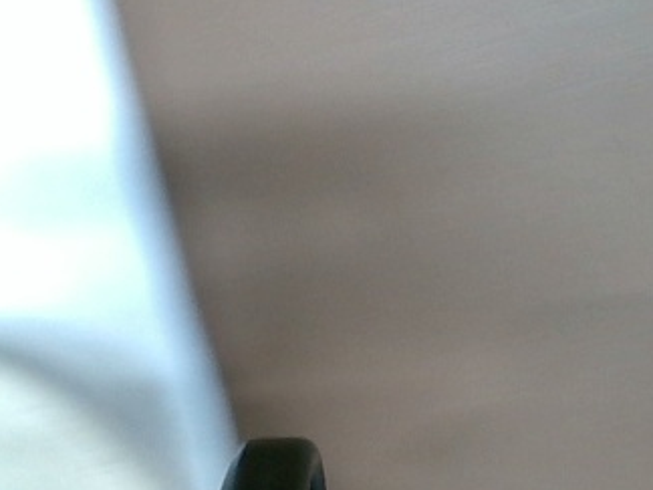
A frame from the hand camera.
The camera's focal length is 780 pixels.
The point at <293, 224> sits 9.8 in from the camera.
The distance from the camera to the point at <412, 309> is 9.9 in.
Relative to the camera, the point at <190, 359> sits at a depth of 10.1 in.
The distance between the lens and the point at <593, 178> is 9.3 in.
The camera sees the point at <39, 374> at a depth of 10.0 in.
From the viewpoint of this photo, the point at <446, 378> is 10.0 in away.
